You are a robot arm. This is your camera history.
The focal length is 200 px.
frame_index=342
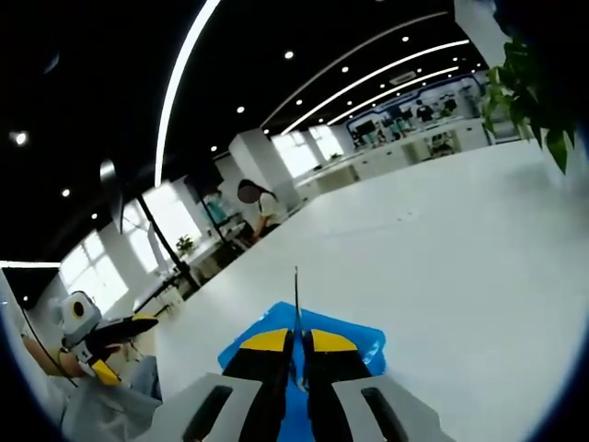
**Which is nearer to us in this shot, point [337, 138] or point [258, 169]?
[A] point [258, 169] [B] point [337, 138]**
A

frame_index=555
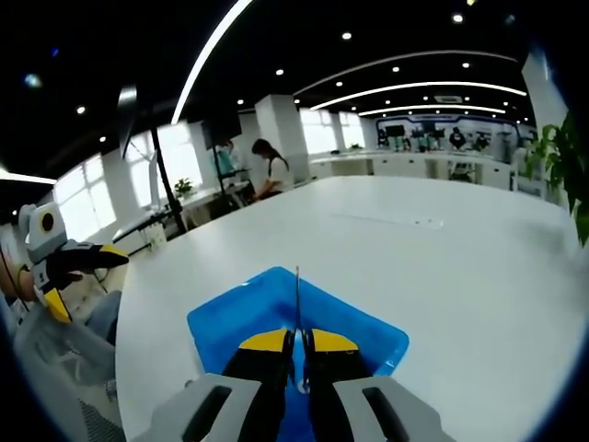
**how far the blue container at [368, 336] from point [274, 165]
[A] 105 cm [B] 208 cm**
B

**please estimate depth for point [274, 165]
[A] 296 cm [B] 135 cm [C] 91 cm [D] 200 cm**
D

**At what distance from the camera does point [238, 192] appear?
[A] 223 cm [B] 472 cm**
A

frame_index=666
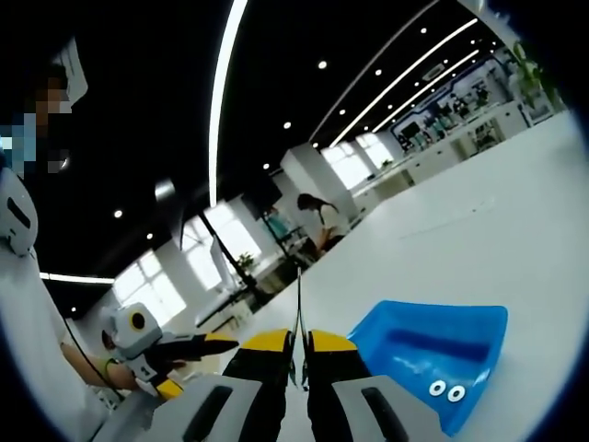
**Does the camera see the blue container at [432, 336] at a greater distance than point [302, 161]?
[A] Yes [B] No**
B

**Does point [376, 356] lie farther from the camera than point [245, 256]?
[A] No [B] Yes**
A

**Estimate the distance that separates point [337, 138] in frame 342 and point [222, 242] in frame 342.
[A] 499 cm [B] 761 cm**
A

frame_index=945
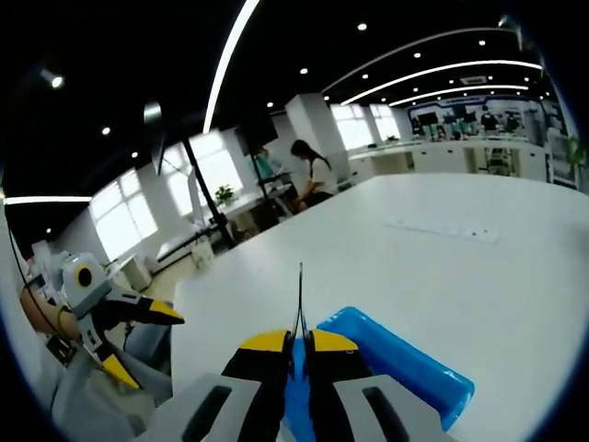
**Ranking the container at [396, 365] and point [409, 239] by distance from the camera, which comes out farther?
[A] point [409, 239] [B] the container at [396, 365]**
A

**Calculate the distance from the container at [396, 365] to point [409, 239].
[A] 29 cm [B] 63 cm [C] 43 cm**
A

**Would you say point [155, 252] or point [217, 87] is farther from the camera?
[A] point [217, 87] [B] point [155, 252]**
B

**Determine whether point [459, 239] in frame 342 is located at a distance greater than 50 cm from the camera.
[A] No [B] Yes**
A

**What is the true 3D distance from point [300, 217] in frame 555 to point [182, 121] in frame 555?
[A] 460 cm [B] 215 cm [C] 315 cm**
A

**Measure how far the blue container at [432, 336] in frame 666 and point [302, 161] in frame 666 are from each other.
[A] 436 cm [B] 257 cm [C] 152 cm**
A

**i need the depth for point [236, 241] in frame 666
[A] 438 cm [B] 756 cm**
A

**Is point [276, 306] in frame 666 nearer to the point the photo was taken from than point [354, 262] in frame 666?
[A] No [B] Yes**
A

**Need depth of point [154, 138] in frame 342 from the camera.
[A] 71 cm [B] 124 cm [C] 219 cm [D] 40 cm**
C

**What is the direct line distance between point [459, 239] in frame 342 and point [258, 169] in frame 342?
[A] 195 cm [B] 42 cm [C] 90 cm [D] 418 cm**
D

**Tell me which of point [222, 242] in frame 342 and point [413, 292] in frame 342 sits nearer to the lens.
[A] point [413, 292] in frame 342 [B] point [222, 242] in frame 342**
A

